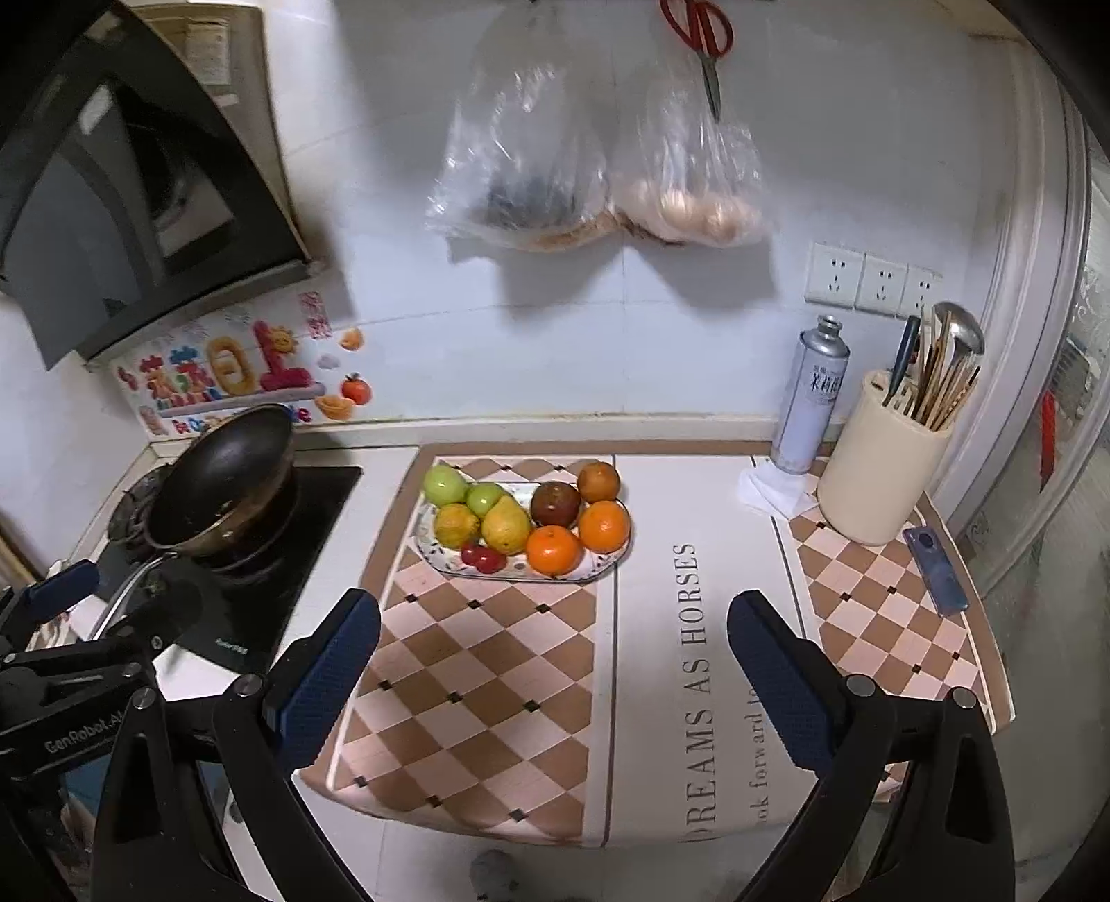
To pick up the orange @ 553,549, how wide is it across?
About 2.5 in

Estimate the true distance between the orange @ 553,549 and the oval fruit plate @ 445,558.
About 5.9 in

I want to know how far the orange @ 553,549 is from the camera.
About 18.9 in

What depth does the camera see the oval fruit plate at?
About 20.9 in

